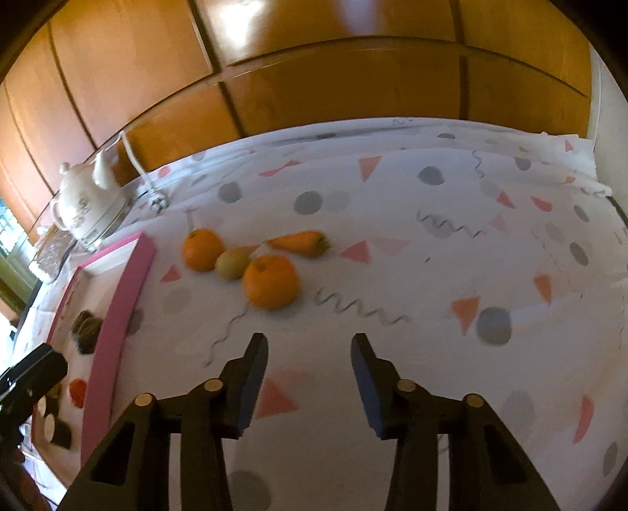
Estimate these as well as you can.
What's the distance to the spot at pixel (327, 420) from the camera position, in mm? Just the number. 117
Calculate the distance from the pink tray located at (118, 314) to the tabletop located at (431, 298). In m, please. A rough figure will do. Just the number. 0.26
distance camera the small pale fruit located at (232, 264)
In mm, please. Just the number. 187
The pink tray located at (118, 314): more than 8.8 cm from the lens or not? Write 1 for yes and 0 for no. 1
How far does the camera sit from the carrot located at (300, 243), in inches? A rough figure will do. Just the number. 7
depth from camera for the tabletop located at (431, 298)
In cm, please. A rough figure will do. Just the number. 15
